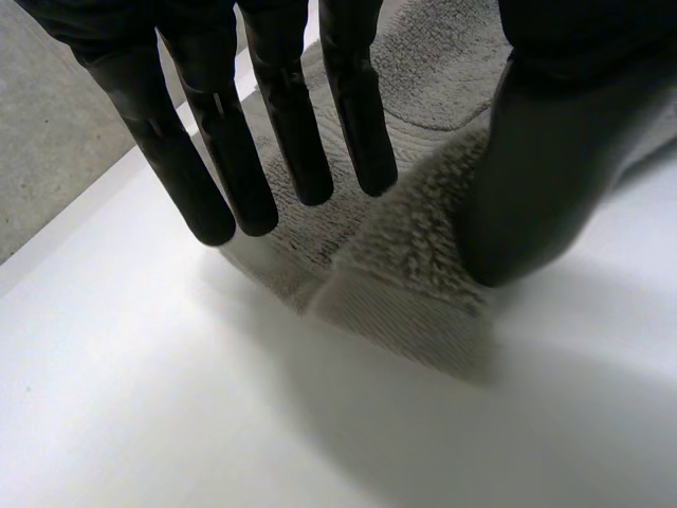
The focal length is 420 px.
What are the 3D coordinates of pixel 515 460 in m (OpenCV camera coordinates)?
(0.066, 0.076, 0.154)

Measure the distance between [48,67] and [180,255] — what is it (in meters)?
0.38

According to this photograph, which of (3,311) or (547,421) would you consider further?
(3,311)

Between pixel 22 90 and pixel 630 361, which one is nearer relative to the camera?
pixel 630 361

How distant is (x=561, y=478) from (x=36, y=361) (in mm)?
353

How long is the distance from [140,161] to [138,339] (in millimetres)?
311

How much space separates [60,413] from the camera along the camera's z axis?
26.4 cm

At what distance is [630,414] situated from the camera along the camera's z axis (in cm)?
15.0

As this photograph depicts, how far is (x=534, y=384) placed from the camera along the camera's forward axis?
0.554ft

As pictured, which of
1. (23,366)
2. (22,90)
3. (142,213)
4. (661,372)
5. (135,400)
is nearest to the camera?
(661,372)

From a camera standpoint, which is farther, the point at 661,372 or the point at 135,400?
the point at 135,400

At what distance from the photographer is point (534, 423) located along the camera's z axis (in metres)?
0.16

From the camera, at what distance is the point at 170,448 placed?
0.21m

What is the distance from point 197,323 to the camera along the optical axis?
265mm

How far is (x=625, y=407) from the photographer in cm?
15.1

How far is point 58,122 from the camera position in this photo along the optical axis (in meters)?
0.52

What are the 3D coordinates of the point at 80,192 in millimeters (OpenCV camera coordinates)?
(-347, -88, 553)

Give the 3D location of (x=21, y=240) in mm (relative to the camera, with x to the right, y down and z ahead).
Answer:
(-404, -21, 523)

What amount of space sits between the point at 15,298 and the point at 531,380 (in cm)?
46.6

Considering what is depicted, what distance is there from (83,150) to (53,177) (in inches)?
1.98

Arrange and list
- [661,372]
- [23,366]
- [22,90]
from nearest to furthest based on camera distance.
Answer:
[661,372]
[23,366]
[22,90]

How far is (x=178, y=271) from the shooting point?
0.31 m

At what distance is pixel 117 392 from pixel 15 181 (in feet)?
1.33
